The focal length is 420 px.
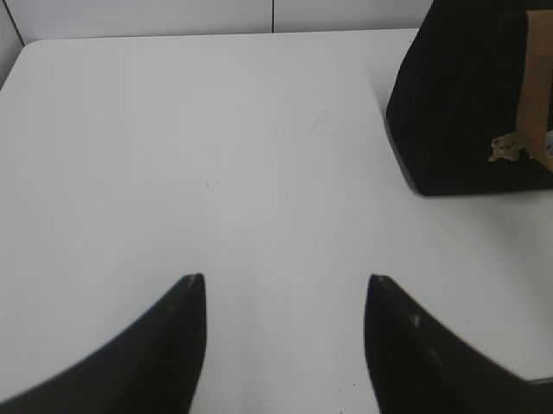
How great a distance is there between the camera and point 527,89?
332mm

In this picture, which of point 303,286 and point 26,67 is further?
point 26,67

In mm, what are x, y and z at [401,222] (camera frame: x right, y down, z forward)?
(118, 27, 411)

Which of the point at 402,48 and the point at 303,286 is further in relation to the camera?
the point at 402,48

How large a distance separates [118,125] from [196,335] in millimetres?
436

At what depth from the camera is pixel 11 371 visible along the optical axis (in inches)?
11.82

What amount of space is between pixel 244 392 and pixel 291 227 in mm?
153

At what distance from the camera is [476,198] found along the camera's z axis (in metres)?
0.44

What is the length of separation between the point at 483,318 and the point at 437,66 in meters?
0.22

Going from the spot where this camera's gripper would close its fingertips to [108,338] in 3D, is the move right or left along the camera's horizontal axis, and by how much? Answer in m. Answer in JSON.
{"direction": "left", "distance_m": 0.130}

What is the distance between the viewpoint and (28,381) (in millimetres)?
297

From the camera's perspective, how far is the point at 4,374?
299 mm

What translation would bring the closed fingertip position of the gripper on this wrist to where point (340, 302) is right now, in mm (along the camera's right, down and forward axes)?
(49, 56, 229)

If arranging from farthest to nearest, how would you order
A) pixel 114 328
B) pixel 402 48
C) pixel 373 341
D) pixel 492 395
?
pixel 402 48, pixel 114 328, pixel 373 341, pixel 492 395

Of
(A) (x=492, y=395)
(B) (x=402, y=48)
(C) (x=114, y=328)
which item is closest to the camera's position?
(A) (x=492, y=395)

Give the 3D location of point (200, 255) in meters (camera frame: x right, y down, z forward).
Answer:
(-0.069, 0.054, 0.374)

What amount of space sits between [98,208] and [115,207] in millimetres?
15

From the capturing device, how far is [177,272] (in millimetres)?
362

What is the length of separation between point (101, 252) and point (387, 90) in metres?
0.41

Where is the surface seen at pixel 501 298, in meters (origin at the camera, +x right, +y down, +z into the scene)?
(0.186, 0.087, 0.358)

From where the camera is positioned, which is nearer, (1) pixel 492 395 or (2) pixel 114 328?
(1) pixel 492 395

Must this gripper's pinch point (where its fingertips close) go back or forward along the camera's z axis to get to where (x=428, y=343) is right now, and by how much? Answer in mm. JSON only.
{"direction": "back", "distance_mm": 38}

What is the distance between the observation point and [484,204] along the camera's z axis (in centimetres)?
43.3

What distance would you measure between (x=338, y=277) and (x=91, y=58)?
1.524 feet

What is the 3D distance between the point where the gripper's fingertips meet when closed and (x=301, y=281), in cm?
24.5

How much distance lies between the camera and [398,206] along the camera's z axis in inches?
16.76

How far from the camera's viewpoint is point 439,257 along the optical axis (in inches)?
15.14
